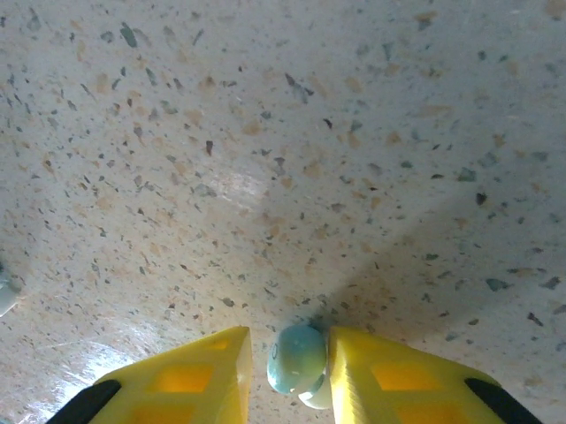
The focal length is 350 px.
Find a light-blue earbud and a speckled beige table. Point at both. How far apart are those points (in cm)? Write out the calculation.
Light-blue earbud: pixel (296, 358), depth ≈ 8.9 cm
Speckled beige table: pixel (265, 132), depth ≈ 7.6 cm
Offset in the image plane ≈ 5.5 cm
Depth offset = 8.9 − 7.6 = 1.3 cm
Distance = √(offset in the image plane² + depth offset²) = √(5.5² + 1.3²) = 5.7 cm
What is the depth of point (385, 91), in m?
0.06
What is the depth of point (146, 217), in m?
0.10
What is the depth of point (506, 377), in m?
0.09
